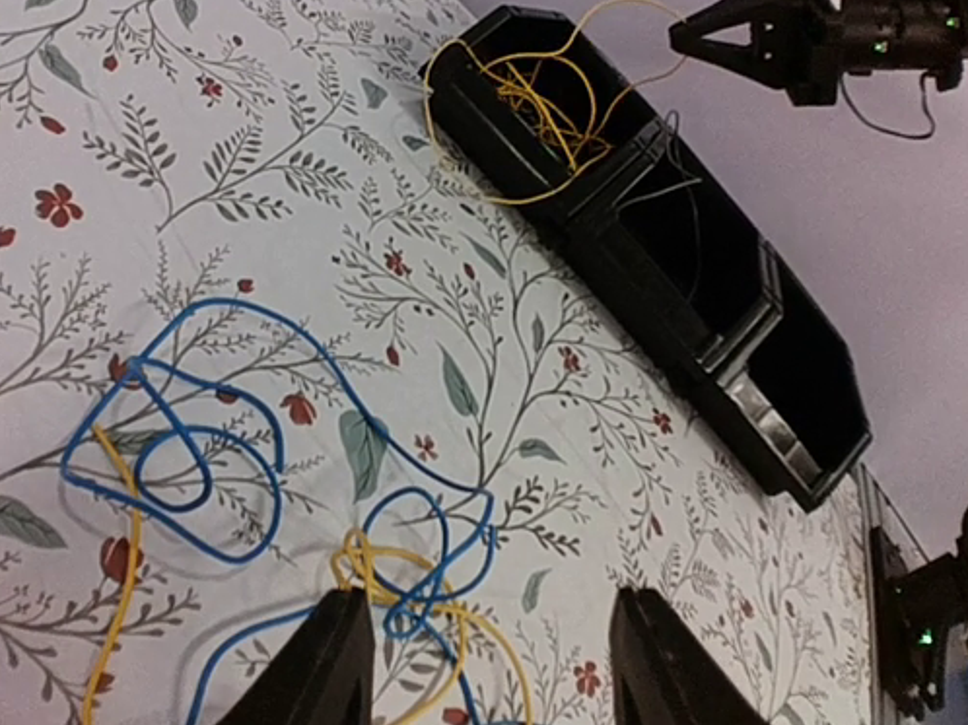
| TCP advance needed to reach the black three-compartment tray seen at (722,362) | 9.8 inches. |
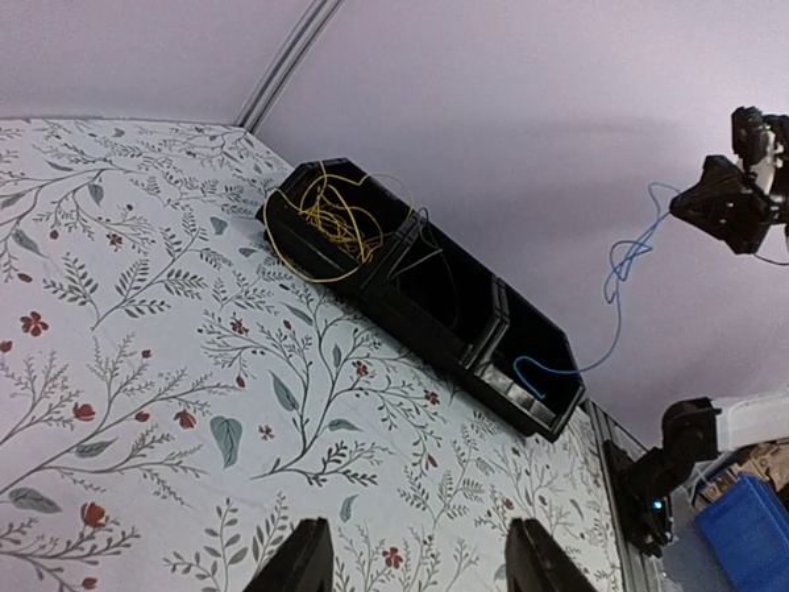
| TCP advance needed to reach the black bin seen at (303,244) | 12.5 inches. |
